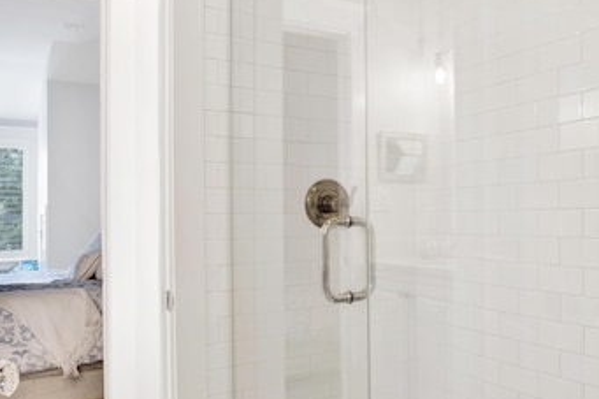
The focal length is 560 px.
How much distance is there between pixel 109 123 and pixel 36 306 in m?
1.26

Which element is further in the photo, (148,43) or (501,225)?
(148,43)

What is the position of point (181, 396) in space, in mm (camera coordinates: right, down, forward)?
(-346, 596, 1744)

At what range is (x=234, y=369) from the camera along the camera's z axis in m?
1.82

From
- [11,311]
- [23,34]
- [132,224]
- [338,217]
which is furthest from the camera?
[23,34]

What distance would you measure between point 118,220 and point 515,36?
196 centimetres

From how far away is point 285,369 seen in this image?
5.61 ft

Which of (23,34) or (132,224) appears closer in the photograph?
(132,224)

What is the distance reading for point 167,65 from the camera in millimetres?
1822

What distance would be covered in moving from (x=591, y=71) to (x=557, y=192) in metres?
0.34

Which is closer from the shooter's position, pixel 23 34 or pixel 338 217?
pixel 338 217

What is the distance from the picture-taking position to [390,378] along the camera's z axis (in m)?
1.80

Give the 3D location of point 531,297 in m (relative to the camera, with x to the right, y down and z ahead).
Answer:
(0.69, 0.29, 1.58)

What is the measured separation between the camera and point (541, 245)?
5.10 feet

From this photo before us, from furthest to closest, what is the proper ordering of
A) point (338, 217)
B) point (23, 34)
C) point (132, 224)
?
1. point (23, 34)
2. point (132, 224)
3. point (338, 217)

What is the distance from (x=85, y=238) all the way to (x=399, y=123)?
233 inches

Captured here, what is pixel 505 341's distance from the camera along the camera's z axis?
166 centimetres

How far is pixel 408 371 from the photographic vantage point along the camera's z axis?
1836 mm

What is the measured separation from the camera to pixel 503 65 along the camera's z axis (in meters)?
1.71

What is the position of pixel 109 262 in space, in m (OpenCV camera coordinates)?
(-0.86, 0.30, 2.77)

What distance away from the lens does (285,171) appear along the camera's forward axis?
172 centimetres

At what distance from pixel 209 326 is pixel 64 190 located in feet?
18.3

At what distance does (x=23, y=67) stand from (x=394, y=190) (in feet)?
17.2
